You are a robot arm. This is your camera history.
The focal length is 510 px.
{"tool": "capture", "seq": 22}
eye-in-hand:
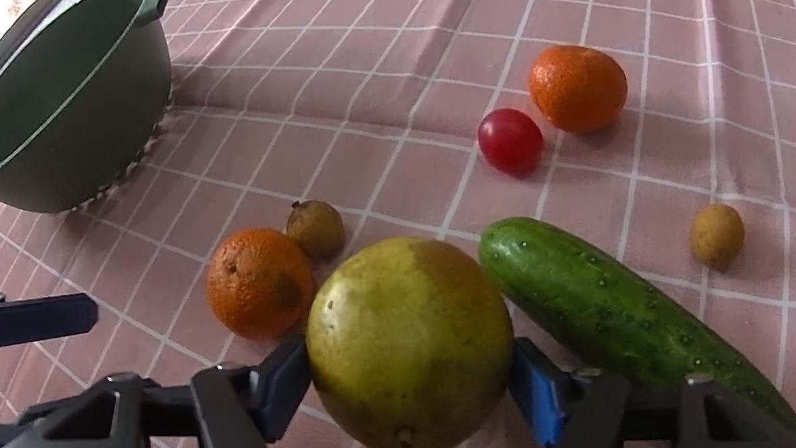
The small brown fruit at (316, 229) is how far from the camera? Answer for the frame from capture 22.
Roughly 0.217 m.
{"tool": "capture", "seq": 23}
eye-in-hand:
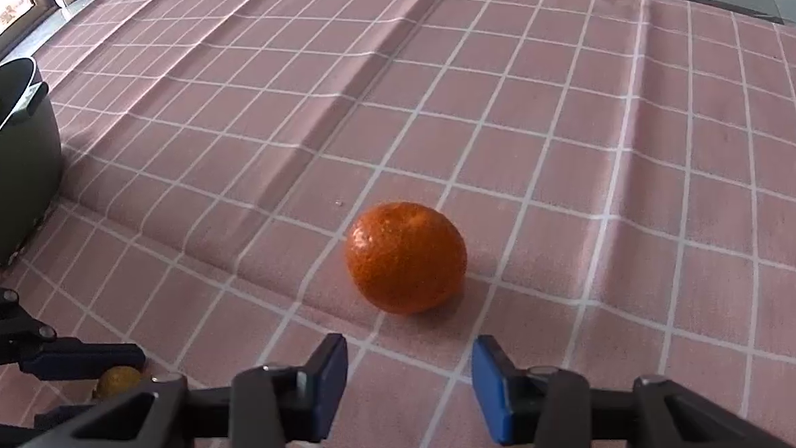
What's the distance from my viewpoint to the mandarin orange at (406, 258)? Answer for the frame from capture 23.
I'd estimate 0.181 m.
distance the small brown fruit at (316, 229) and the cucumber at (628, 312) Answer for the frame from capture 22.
Roughly 0.132 m in a straight line.
